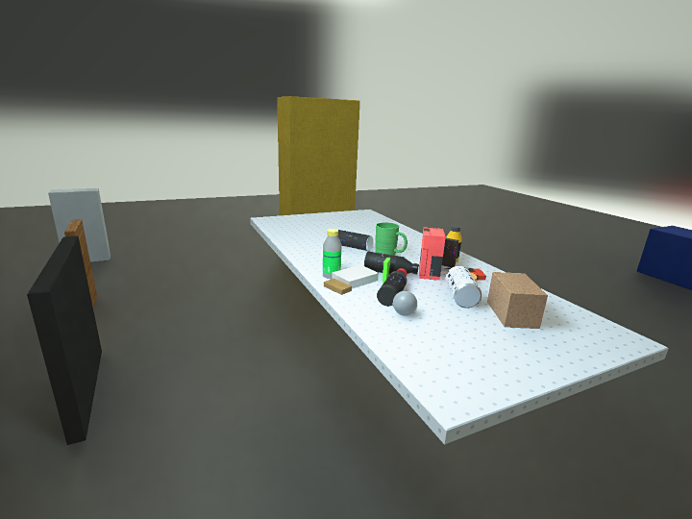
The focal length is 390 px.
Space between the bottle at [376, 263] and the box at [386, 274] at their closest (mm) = 9
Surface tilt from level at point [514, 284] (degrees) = 0
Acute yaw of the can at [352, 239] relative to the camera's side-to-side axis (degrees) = 28
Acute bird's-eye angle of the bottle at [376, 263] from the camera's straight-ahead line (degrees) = 70
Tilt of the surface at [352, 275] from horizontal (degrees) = 2
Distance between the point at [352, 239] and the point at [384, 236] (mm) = 128
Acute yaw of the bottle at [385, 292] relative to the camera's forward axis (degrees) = 20
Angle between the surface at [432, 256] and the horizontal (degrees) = 90
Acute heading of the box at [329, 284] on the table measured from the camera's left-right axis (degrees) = 45
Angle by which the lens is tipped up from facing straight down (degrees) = 70
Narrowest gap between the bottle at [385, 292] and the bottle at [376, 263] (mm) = 19
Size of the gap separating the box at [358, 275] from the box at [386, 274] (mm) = 14
